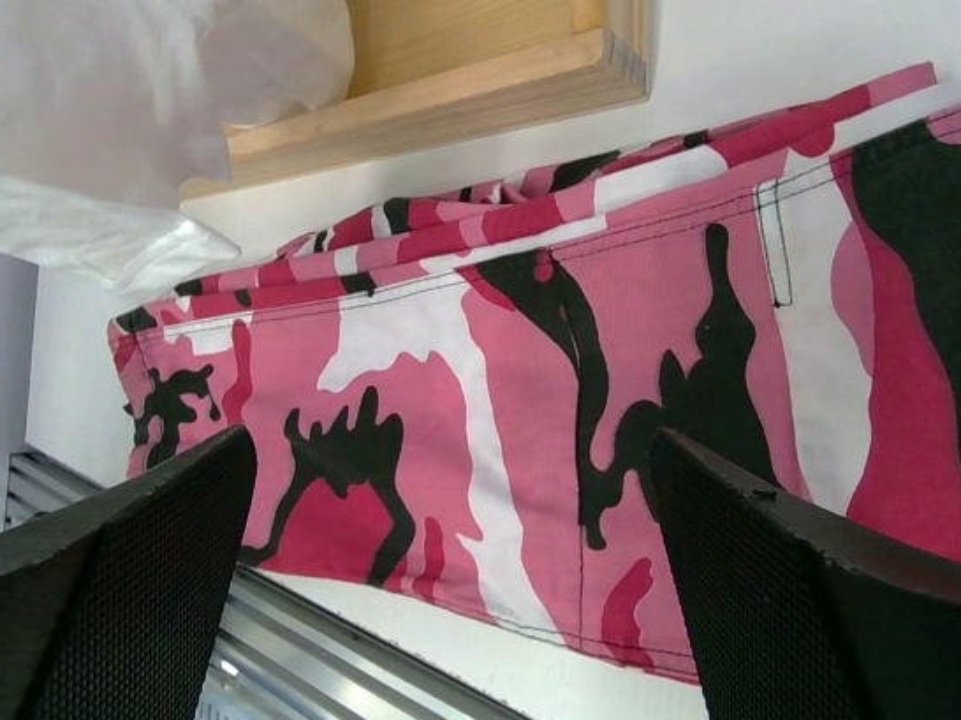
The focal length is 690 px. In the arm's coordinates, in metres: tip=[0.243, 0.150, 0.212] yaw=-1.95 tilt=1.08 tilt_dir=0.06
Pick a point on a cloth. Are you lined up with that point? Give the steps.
Cloth: at (453, 370)
Spot straight below the gripper: (715, 414)
Gap right in the image ≈ -0.136 m
Gap up in the image ≈ 0.019 m
Image right, in the arm's axes = (cos(yaw), sin(yaw)) = (cos(-1.95), sin(-1.95)) = (-0.370, -0.929)
Image up, in the arm's axes = (-sin(yaw), cos(yaw)) = (0.929, -0.370)
Move = gap right × image right + gap up × image up = -0.136 × (-0.370, -0.929) + 0.019 × (0.929, -0.370) = (0.068, 0.119) m
Goal = tip + move = (0.243, 0.150) + (0.068, 0.119) = (0.311, 0.269) m
Length of the move = √(0.068² + 0.119²) = 0.137 m
Lined up (within 0.02 m)? 0.137 ≥ 0.02, so no
